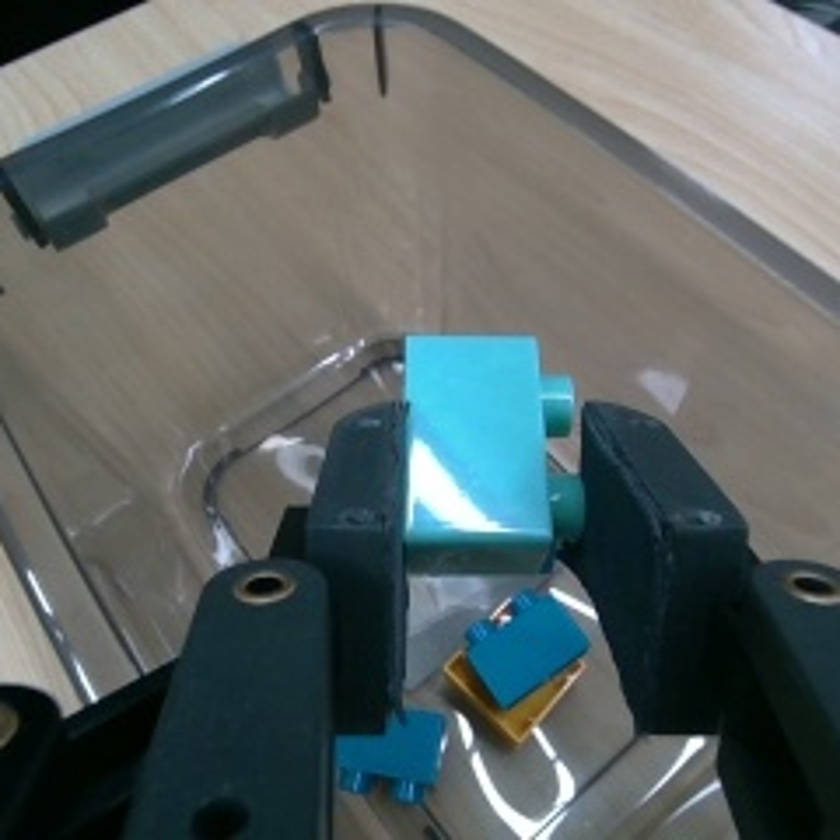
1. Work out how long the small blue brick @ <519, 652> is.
1.2 in.
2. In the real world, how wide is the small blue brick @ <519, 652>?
0.8 in.
